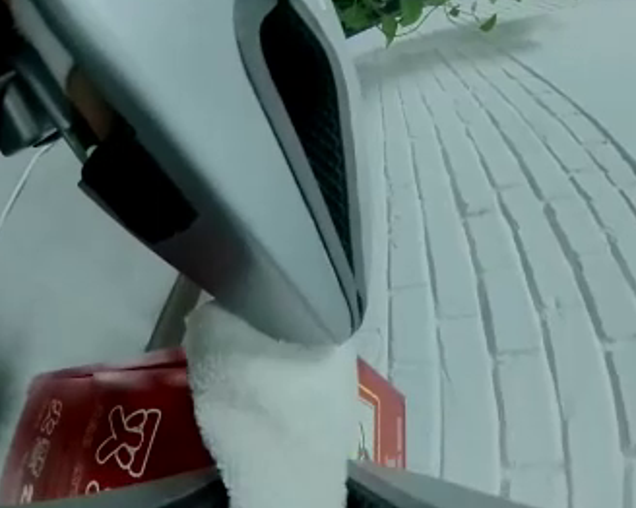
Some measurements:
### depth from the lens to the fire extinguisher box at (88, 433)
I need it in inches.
about 6.9 in

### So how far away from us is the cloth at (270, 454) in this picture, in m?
about 0.064 m

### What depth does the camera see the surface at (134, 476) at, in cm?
about 12.8 cm

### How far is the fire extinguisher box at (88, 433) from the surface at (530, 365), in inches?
about 17.4 in

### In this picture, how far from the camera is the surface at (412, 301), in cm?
about 39.7 cm

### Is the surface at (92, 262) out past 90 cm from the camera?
no

